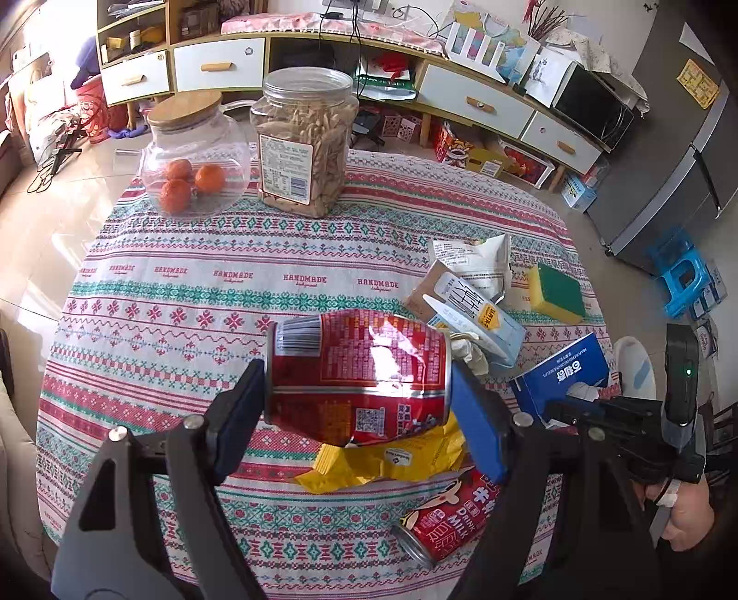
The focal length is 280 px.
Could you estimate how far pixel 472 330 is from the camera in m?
0.235

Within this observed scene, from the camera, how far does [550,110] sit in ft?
2.640

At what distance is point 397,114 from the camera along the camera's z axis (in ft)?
3.209

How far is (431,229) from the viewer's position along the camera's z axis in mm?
340

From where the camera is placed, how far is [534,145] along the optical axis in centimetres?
93.6

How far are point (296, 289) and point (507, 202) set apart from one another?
14.86 inches

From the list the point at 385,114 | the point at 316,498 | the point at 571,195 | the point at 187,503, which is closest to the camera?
the point at 187,503

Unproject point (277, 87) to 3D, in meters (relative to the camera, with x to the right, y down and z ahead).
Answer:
(-0.068, -0.174, 0.191)

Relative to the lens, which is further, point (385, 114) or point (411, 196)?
point (385, 114)

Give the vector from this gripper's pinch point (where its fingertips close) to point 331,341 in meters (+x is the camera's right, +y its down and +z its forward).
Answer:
(-0.010, -0.014, -0.015)

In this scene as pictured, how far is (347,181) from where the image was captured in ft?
1.148

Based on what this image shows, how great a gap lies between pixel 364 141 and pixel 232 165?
774 mm

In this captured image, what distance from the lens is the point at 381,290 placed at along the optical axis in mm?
275

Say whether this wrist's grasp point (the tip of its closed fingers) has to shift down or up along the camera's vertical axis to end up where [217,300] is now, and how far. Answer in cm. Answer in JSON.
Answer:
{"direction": "up", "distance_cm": 2.6}

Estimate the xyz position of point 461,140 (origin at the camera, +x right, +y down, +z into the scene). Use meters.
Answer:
(0.401, -0.573, 0.923)

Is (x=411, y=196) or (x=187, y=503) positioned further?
(x=411, y=196)

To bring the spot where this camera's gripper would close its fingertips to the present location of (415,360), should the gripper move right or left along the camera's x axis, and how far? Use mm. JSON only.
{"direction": "right", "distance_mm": 24}

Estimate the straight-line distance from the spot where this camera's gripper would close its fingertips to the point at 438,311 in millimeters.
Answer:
134

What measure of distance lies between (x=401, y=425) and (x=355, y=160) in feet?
1.186

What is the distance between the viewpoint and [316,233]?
0.979 feet

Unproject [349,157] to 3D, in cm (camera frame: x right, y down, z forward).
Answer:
(-1.1, -19.2, 37.8)

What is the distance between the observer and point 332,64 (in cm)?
79.4

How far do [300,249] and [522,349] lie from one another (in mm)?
268

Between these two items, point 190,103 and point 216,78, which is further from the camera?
point 216,78

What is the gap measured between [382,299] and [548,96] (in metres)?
1.160

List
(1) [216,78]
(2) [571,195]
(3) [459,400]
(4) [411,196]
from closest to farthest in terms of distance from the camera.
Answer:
(3) [459,400]
(4) [411,196]
(1) [216,78]
(2) [571,195]

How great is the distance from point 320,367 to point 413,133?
1172mm
